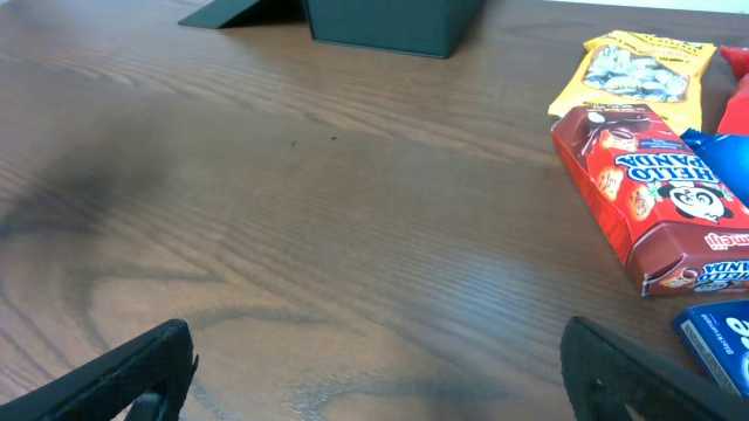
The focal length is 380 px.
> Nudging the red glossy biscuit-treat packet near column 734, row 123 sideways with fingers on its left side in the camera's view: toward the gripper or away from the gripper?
away from the gripper
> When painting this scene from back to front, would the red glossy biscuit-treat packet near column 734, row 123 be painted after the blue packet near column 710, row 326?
no
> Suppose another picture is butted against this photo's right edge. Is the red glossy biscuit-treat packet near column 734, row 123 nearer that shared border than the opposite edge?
yes
